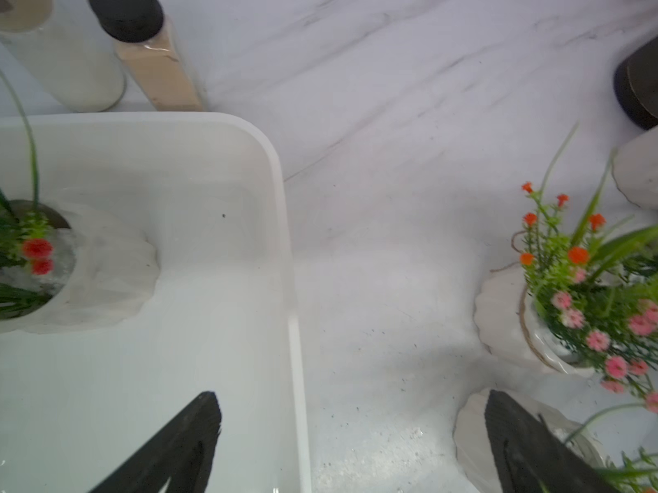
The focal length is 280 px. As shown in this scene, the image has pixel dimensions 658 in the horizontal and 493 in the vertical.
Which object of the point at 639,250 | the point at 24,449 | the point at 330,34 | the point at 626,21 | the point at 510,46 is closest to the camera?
the point at 639,250

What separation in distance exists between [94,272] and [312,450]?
0.21m

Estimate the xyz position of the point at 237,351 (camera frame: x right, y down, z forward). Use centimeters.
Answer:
(-8.1, 8.9, 25.4)

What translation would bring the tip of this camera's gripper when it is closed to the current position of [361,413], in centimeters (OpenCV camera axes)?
(2.5, 9.5, 16.2)

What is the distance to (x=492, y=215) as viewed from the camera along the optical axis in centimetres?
30.7

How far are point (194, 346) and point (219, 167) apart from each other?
0.512 feet

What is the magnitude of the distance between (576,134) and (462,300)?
269mm

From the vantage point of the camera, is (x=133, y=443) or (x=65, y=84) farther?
(x=65, y=84)

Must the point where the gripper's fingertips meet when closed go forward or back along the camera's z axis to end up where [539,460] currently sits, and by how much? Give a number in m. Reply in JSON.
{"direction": "back", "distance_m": 0.031}

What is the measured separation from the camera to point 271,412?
24.9cm

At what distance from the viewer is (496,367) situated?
276 mm

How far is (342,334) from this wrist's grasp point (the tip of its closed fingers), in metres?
0.17

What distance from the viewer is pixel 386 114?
0.32 meters

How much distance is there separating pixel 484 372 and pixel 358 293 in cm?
15.0

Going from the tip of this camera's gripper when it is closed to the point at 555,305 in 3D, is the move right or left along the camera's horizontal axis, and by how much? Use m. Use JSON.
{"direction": "right", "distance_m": 0.132}

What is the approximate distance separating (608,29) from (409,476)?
0.62 meters

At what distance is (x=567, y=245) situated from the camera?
0.537 ft

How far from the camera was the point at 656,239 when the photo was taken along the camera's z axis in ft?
0.58

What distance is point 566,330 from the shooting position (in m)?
0.16

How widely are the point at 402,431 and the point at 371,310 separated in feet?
0.36

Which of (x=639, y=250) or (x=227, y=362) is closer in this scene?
(x=639, y=250)

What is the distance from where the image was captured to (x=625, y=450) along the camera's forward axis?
27.3 centimetres

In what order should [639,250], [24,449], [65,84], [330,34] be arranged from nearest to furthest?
[639,250] → [24,449] → [65,84] → [330,34]

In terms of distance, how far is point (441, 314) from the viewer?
0.919 feet

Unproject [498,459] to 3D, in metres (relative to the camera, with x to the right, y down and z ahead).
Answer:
(0.052, 0.062, 0.082)

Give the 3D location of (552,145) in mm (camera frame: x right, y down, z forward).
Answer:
(284, -120, 334)

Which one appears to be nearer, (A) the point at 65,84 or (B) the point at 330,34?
(A) the point at 65,84
